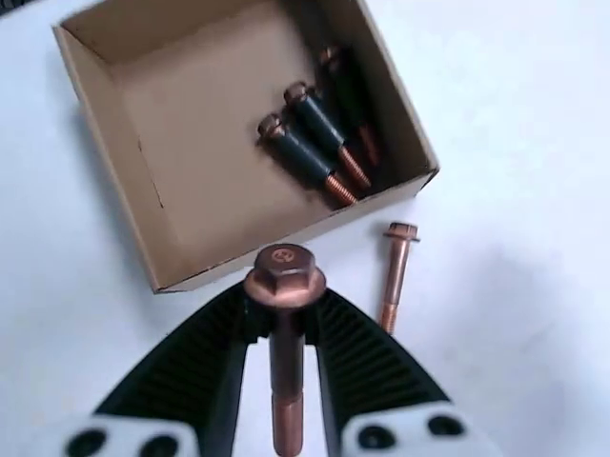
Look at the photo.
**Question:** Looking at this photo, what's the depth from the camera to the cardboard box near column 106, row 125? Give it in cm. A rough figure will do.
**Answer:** Approximately 23 cm

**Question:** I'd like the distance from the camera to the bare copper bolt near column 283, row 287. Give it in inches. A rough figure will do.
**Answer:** Approximately 5 in

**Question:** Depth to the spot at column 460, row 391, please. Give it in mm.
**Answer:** Approximately 245 mm

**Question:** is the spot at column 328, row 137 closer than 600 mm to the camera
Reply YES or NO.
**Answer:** YES

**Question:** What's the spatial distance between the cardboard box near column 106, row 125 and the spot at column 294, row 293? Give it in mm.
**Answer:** Approximately 173 mm

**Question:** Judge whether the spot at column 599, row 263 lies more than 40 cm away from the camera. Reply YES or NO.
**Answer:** NO

